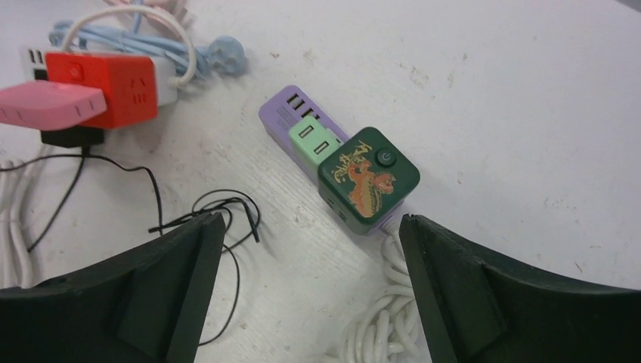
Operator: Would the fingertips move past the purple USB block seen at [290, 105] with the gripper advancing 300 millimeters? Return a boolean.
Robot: true
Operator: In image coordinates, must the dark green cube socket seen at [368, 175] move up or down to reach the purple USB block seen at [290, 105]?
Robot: up
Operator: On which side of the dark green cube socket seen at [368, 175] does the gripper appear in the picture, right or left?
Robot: left
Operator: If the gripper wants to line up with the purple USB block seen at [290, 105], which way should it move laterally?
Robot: left
